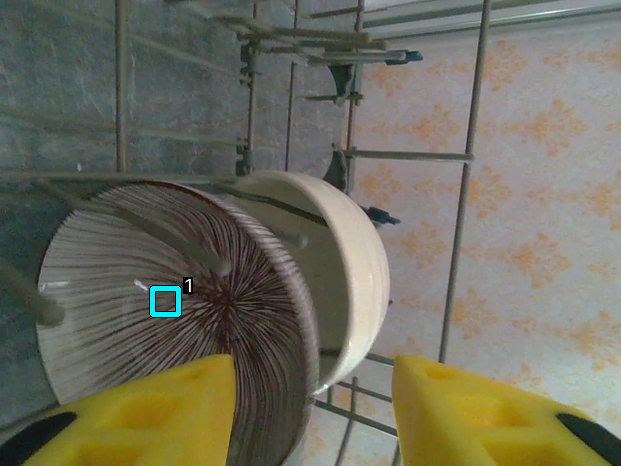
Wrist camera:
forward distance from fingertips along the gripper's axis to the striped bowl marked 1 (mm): 70
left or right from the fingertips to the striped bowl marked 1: left
